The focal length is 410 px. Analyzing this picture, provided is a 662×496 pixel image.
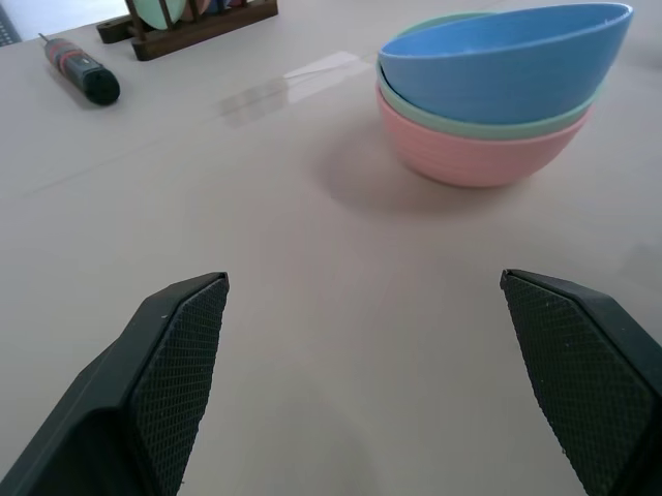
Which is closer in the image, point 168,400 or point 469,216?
point 168,400

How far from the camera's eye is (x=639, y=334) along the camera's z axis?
6.5 centimetres

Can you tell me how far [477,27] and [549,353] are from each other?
0.936 ft

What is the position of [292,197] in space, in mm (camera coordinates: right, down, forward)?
(-26, -36, 288)

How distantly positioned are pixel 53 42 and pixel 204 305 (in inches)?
21.74

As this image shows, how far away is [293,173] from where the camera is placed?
1.012 feet

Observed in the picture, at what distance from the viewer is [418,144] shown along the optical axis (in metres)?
0.253

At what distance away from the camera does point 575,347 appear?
0.072m

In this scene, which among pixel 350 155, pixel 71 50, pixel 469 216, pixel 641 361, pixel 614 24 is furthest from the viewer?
pixel 71 50

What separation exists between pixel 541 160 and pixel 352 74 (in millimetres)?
252

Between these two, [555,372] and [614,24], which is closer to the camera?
[555,372]

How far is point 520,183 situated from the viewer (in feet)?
0.902

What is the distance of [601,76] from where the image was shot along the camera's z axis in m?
0.211

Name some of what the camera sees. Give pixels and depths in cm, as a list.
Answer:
- pink bowl (471, 156): 23.8 cm
- green bowl (489, 130): 22.2 cm

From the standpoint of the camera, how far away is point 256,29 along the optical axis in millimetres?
578

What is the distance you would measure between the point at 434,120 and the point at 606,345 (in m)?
0.191

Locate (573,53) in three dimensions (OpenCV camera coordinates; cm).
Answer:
(11.5, -9.3, 18.9)

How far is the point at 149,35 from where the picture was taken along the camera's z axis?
501 mm
